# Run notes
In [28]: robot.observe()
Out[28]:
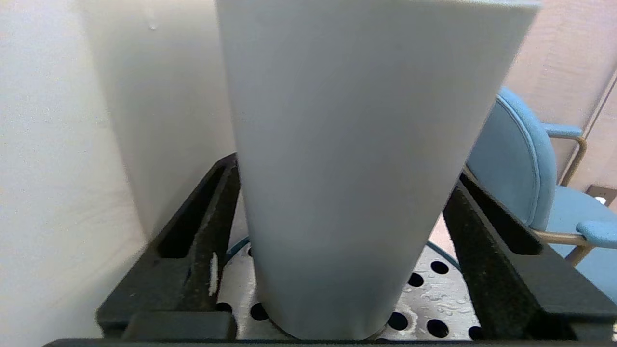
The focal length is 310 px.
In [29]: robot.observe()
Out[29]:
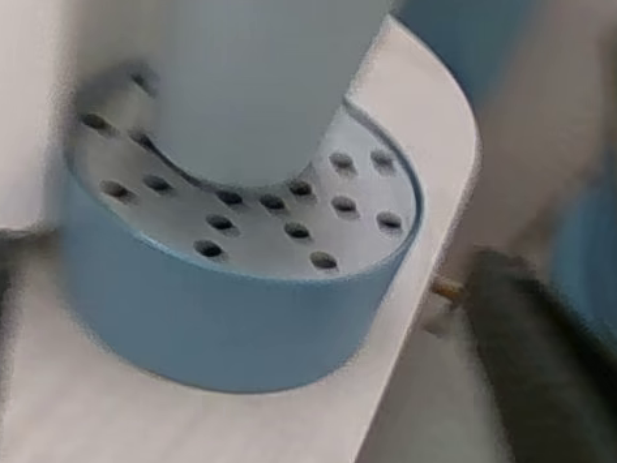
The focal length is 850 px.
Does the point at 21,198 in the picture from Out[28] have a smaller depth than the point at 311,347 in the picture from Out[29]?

yes

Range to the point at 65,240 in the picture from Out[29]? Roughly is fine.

about 29 centimeters

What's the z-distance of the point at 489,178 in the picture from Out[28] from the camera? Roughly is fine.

about 70 centimeters

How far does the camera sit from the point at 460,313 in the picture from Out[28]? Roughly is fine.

about 15 centimeters

